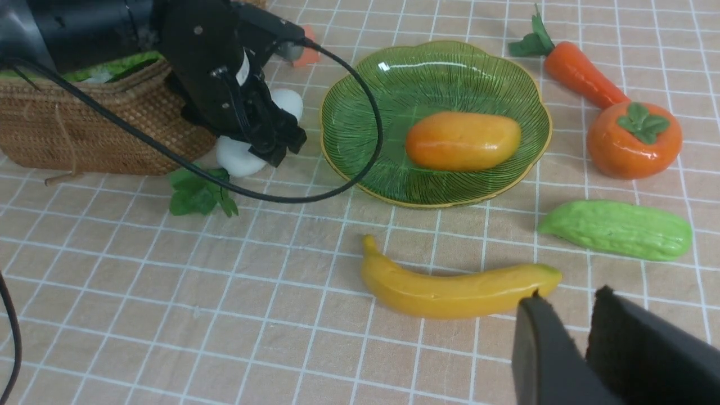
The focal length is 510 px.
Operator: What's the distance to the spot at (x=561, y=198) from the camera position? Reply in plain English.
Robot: 53.3 centimeters or so.
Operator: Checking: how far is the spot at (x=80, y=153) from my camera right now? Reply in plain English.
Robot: 57.3 centimeters from the camera.
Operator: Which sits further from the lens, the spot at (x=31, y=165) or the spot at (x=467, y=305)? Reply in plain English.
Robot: The farther one is the spot at (x=31, y=165).
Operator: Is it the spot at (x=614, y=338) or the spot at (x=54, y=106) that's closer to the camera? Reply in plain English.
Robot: Should be the spot at (x=614, y=338).
